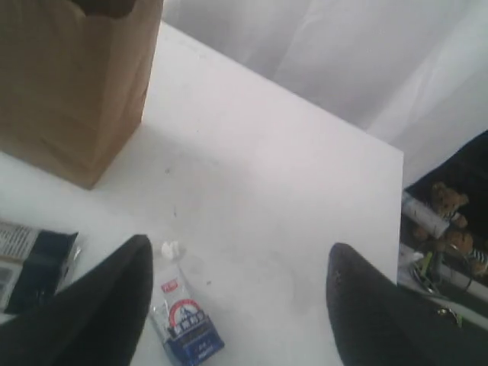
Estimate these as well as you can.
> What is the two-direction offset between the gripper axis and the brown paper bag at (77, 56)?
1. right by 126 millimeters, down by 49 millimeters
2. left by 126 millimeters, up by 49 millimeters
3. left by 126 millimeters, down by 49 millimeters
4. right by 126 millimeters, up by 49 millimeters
2
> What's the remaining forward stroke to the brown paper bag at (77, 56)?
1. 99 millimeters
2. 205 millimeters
2
